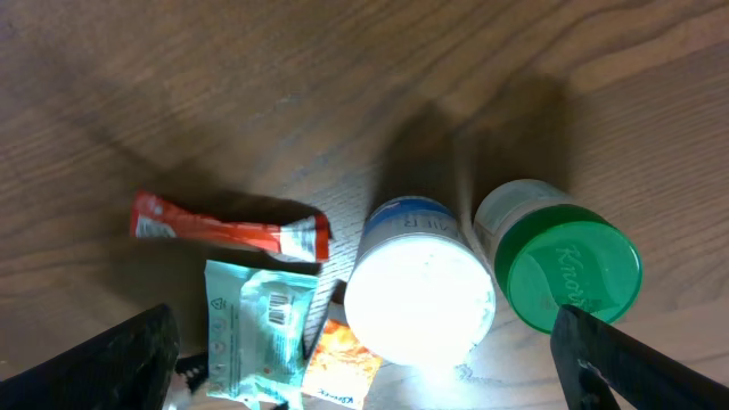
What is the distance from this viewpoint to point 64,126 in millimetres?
270

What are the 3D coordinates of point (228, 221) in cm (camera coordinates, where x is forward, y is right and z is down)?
(28.1, -10.1, 1.4)

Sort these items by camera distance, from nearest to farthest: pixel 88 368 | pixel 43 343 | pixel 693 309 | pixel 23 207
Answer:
pixel 88 368, pixel 693 309, pixel 23 207, pixel 43 343

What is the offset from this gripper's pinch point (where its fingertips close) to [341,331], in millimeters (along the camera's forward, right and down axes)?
(192, -15, 65)

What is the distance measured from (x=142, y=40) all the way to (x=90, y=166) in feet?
0.346

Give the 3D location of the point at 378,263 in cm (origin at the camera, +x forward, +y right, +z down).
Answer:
(19.0, 0.9, 3.1)

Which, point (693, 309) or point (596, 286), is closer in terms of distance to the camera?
point (596, 286)

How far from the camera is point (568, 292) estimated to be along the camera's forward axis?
184 mm

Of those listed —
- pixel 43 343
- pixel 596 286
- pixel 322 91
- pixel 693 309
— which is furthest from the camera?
pixel 43 343

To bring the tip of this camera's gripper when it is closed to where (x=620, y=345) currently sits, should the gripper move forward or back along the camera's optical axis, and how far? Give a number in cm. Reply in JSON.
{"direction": "back", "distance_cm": 2.5}

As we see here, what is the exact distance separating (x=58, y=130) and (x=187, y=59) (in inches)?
4.62

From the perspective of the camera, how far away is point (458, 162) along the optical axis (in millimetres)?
254

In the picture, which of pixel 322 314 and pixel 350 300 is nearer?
pixel 350 300

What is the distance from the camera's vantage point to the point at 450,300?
0.190m

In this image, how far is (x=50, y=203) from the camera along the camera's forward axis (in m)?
0.290

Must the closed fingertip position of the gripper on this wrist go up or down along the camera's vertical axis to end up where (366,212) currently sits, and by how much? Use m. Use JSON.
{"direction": "up", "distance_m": 0.028}

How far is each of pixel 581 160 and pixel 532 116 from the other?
0.150 feet

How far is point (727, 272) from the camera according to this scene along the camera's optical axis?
10.32 inches

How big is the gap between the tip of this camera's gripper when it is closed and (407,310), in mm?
105

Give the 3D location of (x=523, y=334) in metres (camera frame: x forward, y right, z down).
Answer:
(0.291, 0.128, 0.104)

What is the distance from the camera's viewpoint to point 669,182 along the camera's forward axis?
0.247m

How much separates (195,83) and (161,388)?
0.217 metres

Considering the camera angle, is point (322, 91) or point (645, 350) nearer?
point (645, 350)

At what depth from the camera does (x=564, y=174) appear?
0.251m

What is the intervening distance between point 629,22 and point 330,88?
0.187 metres

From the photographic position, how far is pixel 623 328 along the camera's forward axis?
0.282 m

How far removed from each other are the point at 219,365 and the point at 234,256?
0.085 meters
